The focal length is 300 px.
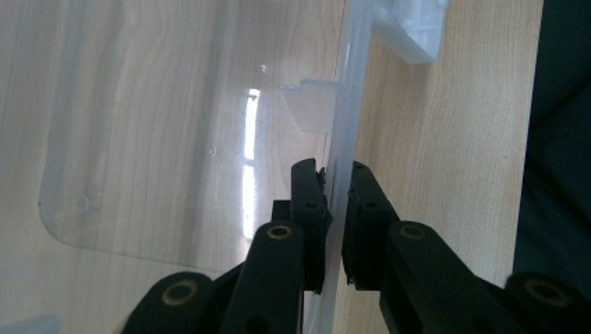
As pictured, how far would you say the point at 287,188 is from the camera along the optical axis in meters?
0.182

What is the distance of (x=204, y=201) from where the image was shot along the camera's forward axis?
0.610 ft

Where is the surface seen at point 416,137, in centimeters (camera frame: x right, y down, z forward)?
(7.1, -1.7, 17.6)

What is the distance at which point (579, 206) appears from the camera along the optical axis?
224mm

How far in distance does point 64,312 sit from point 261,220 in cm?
14.0

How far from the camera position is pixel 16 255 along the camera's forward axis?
0.633ft

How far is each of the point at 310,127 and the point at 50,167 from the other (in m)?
0.169

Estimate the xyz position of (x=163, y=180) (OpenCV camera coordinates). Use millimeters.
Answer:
(-81, 9, 188)

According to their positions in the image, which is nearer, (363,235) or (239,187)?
(363,235)

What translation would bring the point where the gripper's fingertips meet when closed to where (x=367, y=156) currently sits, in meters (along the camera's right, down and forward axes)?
(0.033, -0.013, 0.066)

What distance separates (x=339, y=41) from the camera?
180 millimetres

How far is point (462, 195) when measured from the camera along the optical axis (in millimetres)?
174

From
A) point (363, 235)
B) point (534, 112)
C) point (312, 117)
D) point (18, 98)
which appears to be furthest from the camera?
point (534, 112)

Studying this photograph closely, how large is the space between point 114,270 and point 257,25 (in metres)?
0.177

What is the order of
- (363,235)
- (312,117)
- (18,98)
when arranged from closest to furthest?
(363,235)
(312,117)
(18,98)

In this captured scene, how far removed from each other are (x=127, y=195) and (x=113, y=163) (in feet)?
0.074

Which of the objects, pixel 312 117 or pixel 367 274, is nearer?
pixel 367 274

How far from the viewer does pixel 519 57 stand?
17.2 centimetres

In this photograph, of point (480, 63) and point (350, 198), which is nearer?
point (350, 198)

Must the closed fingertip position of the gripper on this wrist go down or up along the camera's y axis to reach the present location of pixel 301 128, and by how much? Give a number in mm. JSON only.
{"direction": "up", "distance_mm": 29}

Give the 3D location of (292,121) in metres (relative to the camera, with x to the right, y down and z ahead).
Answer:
(-0.001, -0.027, 0.182)

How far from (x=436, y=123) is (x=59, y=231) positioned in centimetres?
24.5

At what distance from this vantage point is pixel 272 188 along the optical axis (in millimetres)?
183

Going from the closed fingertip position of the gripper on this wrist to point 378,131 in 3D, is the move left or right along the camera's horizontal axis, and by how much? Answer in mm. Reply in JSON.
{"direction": "right", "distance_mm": 39}

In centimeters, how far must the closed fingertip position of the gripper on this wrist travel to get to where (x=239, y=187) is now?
8.5

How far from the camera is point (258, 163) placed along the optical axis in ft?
0.602

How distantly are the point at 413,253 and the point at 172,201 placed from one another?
0.522ft
